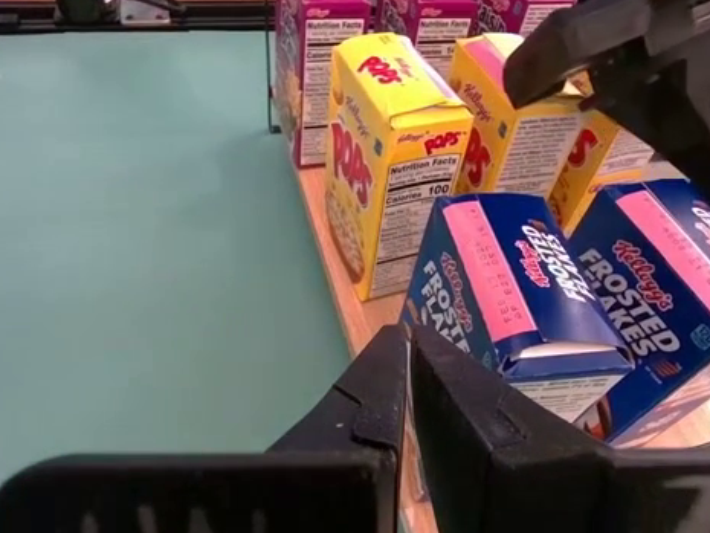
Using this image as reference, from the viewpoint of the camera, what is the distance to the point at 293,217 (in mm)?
397

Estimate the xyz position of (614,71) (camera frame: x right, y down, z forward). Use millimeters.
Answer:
(103, -78, 193)

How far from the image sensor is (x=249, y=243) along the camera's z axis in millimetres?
374

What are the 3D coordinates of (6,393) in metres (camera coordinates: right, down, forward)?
(-0.195, 0.071, 0.281)

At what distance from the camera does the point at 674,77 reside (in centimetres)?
18.2

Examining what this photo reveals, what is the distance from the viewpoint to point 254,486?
0.04m

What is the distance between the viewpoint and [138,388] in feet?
0.95

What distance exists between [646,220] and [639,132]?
6.4 cm

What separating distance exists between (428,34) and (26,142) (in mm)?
347

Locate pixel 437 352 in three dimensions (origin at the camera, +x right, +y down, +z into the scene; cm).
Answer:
(1.5, 1.5, 8.9)

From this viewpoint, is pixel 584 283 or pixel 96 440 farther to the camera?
pixel 96 440

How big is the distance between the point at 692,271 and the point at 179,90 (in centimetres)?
48.2

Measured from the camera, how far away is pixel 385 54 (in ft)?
0.75

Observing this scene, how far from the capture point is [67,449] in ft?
0.86

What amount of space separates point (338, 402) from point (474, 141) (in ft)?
0.72

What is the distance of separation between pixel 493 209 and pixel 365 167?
0.09 metres

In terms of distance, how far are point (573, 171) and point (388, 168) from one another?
14.1cm

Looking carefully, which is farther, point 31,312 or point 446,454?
point 31,312

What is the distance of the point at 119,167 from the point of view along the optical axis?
1.370ft

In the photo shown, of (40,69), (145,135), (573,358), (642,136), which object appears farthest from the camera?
(40,69)

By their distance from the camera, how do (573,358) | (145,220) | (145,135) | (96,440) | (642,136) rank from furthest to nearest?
(145,135) > (145,220) > (96,440) > (642,136) > (573,358)

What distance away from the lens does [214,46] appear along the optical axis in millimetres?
570

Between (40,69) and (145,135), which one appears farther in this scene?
(40,69)
